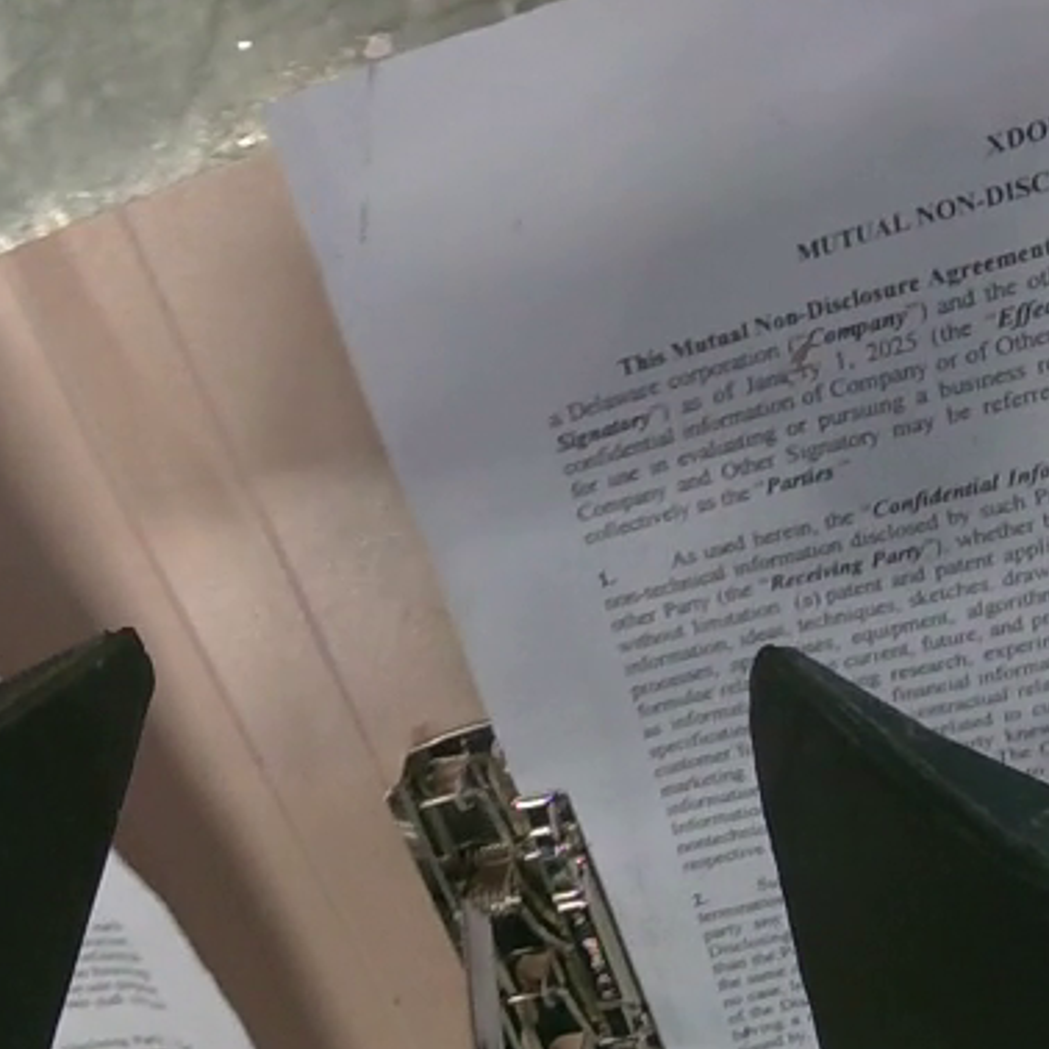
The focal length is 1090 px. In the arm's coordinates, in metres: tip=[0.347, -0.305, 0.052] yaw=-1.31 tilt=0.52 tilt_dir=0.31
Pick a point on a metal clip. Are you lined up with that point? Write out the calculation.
Metal clip: pixel (498, 850)
Where the gripper would land: (456, 564)
Error right in the picture ≈ 0.008 m
Error up in the picture ≈ -0.057 m
Picture right, in the arm's axes = (cos(yaw), sin(yaw)) = (cos(-1.31), sin(-1.31)) = (0.258, -0.966)
Picture up, in the arm's axes = (-sin(yaw), cos(yaw)) = (0.966, 0.258)
Move = error right × picture right + error up × picture up = 0.008 × (0.258, -0.966) + (-0.057) × (0.966, 0.258) = (-0.053, -0.022) m
Target = tip + move = (0.347, -0.305) + (-0.053, -0.022) = (0.294, -0.327) m
Length of the move = √((-0.053)² + (-0.022)²) = 0.057 m
Lined up (within 0.02 m)? 0.057 ≥ 0.02, so no
